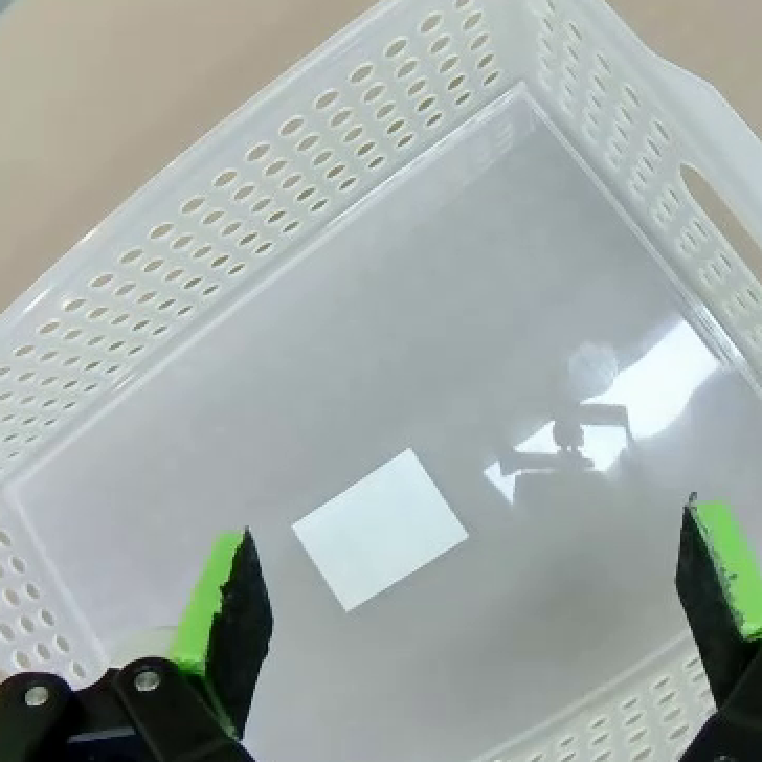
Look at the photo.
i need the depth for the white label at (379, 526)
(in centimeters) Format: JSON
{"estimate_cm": 24.2}
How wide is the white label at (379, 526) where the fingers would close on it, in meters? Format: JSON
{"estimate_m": 0.035}
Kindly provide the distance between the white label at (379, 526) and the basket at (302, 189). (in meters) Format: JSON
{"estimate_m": 0.112}
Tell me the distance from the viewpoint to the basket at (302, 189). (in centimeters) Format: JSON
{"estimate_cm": 23.1}
